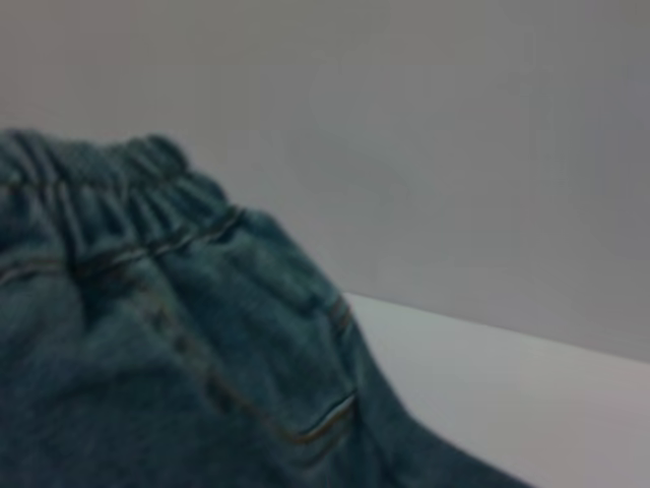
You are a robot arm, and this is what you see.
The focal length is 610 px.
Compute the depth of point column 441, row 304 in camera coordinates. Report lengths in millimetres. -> 436 millimetres
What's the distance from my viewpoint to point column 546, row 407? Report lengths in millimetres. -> 349 millimetres
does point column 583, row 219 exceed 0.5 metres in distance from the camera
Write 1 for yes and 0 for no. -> 0
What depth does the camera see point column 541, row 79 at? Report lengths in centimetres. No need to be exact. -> 32 centimetres
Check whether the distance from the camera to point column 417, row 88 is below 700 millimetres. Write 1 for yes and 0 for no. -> 1
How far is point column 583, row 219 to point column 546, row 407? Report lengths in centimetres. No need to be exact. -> 11 centimetres
